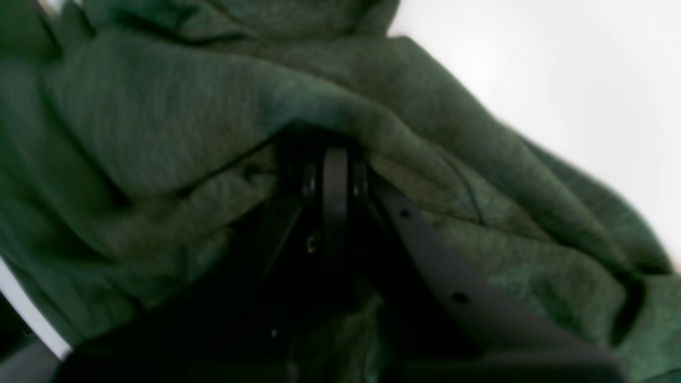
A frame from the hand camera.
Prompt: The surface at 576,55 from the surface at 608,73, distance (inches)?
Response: 0.5 in

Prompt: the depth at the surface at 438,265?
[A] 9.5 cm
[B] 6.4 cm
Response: B

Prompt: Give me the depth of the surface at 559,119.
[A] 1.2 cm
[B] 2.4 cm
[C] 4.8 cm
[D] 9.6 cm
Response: D

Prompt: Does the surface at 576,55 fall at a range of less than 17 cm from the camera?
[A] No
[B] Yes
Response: B

